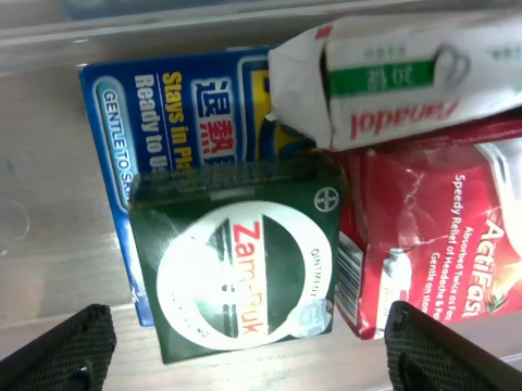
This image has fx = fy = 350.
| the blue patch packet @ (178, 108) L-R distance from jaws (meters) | left 0.019 |
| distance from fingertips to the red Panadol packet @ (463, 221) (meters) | 0.070 |
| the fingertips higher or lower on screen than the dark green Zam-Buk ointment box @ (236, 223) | lower |
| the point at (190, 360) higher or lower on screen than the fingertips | lower |
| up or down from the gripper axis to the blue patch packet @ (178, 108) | up |
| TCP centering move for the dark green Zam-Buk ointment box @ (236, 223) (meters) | left 0.000, then up 0.021 |
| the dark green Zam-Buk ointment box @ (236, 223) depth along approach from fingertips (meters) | 0.016 |
